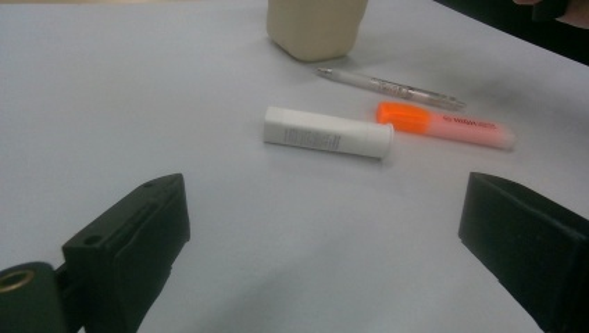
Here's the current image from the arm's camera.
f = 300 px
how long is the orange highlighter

About 0.119 m

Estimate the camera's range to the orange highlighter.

About 0.248 m

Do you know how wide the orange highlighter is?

About 0.021 m

